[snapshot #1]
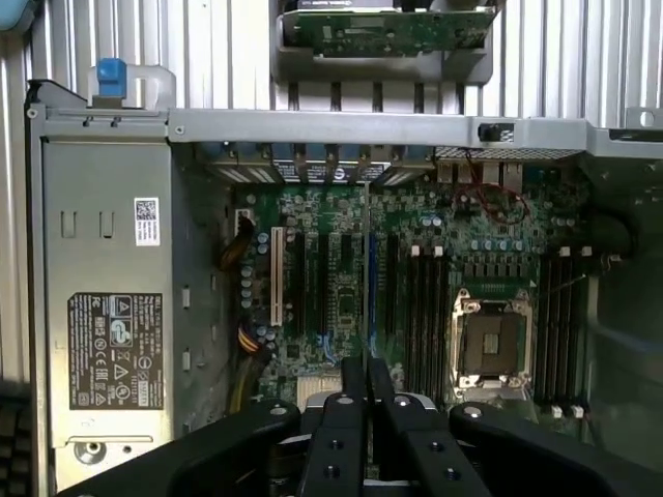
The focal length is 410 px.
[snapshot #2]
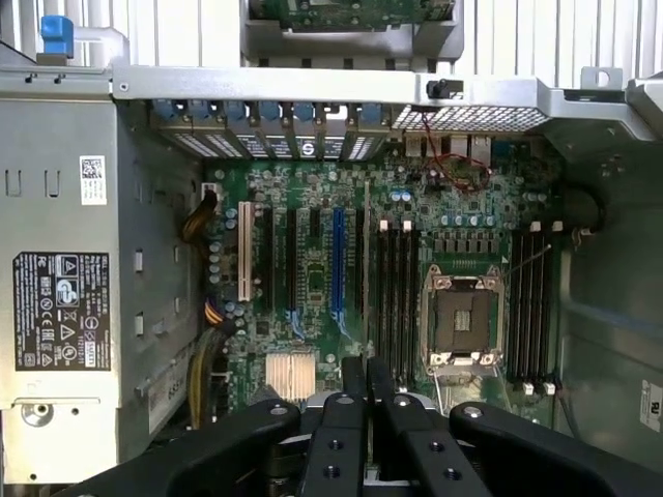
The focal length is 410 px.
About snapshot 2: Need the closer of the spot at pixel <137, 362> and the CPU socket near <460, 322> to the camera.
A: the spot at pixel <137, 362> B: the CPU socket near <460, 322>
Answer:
A
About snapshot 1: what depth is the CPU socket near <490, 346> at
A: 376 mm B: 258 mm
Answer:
A
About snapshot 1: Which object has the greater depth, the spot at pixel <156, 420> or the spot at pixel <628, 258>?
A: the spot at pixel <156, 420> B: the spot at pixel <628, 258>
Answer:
B
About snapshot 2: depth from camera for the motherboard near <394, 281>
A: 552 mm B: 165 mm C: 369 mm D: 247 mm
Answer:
C
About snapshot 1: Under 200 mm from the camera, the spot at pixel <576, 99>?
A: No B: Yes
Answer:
A
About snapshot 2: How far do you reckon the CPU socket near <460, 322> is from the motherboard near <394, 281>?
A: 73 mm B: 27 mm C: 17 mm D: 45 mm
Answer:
A
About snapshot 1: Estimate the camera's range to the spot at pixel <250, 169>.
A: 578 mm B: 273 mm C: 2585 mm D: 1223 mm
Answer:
B
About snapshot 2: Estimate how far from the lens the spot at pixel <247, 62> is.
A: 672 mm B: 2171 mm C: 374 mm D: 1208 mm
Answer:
C
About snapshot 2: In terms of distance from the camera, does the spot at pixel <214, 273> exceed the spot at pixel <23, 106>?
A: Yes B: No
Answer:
A
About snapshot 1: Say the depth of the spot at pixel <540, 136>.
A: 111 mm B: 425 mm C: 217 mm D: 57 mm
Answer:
C
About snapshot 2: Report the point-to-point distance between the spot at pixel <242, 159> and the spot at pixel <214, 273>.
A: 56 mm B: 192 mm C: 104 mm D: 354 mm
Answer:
C
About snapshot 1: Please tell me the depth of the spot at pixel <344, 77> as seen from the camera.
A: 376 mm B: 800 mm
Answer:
A
